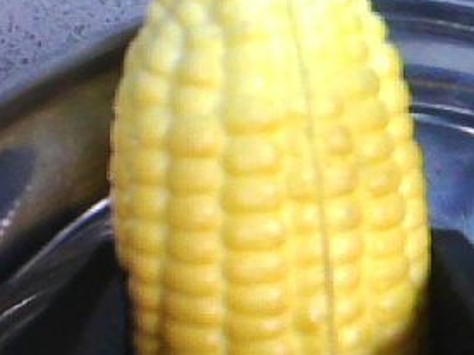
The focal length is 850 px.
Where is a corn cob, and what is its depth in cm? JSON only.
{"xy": [268, 194], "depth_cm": 9.1}
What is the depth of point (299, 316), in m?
0.091
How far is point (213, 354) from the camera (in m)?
0.088
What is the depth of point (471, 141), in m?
0.164
